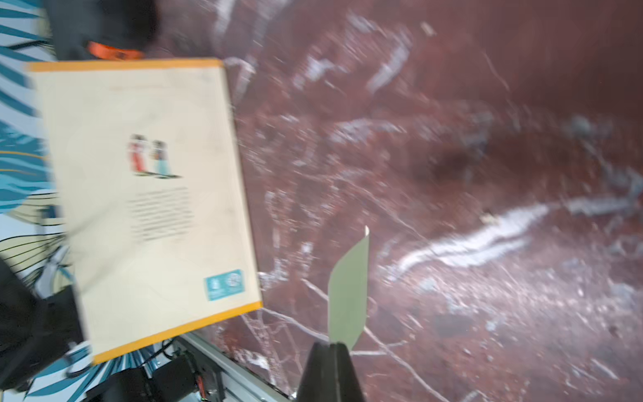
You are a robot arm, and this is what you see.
Tell me how much more distant pixel <335, 110> is than pixel <557, 46>. Answer in a sentence.
It's 0.09m farther away.
Tell which is farther away: the book seen at <142, 194> or pixel <330, 66>. Answer in a sentence.
That would be the book seen at <142, 194>.
please estimate depth for pixel <588, 108>
Tell me briefly.
Roughly 0.12m from the viewpoint.
Out of pixel <275, 357> and pixel <104, 227>, which is closer in? Answer in a sentence.
It's pixel <104, 227>.
Quick check: how far is pixel <588, 108> from the book seen at <142, 194>? Tell me briefly.
Roughly 0.33m.
Please report the distance between the lens and pixel <488, 19>. Tell me briefly.
0.13m from the camera.
